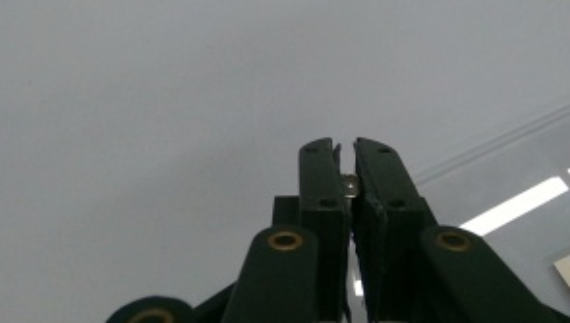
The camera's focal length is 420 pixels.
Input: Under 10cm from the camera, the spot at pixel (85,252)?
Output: no
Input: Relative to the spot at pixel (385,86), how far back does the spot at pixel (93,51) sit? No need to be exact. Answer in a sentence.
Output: I'd say 5cm.
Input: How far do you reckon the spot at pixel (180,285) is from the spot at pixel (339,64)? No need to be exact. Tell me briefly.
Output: About 14cm.
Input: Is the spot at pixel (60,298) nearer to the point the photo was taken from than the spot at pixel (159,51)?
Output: yes
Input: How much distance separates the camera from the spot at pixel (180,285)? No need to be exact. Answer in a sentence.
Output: I'd say 20cm.
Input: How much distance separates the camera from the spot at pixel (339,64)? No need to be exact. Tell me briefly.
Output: Around 24cm.
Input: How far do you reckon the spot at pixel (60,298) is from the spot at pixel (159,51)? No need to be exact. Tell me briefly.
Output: Close to 15cm.
